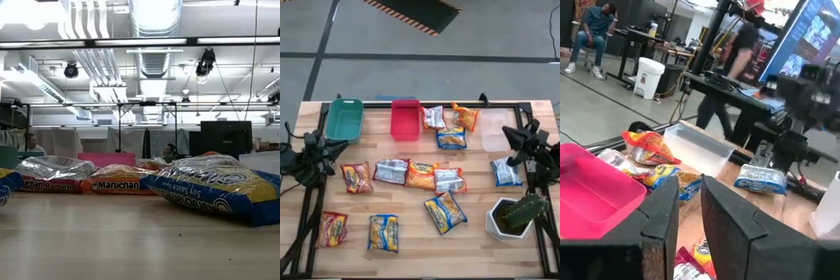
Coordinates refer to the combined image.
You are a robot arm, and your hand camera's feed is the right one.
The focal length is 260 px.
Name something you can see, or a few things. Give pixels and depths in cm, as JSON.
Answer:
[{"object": "pink bin", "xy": [573, 187], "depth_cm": 44.6}]

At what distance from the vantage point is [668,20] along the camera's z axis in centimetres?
502.2

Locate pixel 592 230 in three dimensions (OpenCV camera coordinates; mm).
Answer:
(-138, 117, 315)

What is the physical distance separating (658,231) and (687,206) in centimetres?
48.7

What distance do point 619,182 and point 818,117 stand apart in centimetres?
44.1

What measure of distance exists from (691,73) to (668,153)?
2.717 feet

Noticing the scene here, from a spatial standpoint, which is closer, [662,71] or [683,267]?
[683,267]

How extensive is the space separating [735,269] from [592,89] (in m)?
4.387

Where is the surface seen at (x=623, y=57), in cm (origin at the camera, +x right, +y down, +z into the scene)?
(-152.9, -165.4, 499.8)

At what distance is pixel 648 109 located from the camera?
13.193 feet

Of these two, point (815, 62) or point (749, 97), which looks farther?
point (815, 62)

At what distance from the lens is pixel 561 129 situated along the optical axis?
8.029 ft

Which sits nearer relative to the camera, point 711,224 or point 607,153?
point 711,224

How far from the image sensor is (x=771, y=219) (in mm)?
71

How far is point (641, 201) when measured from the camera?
0.408 m

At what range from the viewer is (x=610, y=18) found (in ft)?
14.315

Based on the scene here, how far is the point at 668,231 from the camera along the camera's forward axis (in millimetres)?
62

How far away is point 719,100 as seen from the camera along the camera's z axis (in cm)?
126.9
